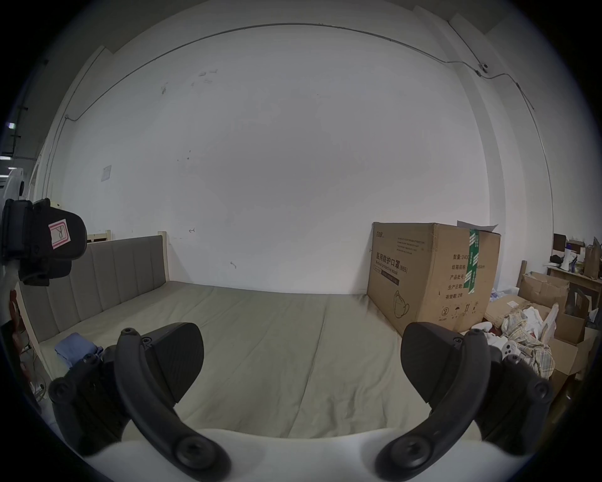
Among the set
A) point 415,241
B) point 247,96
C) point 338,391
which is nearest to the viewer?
point 338,391

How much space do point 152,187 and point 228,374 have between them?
4.814ft

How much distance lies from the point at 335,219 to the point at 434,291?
2.413 ft

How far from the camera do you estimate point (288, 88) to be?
1031mm

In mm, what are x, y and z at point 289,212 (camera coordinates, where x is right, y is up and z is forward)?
(-72, 184, 1121)

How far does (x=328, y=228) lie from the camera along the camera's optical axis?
1.133 meters

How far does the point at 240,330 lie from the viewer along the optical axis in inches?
26.03

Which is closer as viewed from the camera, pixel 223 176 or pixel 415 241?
pixel 415 241

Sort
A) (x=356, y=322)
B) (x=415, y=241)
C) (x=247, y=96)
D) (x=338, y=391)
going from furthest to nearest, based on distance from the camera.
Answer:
(x=247, y=96)
(x=356, y=322)
(x=415, y=241)
(x=338, y=391)

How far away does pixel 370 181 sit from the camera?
1.108 m

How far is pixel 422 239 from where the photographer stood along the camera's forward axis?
59.8cm

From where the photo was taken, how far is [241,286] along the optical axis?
1.160 m

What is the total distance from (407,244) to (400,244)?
2.52 inches

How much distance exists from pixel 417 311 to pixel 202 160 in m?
1.537

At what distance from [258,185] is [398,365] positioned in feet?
3.901

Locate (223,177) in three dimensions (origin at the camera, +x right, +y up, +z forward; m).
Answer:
(-0.529, 0.436, 1.092)

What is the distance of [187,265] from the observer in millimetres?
1145

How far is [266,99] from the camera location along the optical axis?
1039mm

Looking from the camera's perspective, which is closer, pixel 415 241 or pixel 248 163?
pixel 415 241

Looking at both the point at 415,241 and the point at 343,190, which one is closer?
the point at 415,241

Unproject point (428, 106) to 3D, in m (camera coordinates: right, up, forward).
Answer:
(1.180, 1.244, 1.048)

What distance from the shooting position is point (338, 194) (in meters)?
1.115

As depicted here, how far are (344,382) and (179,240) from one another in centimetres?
132.5
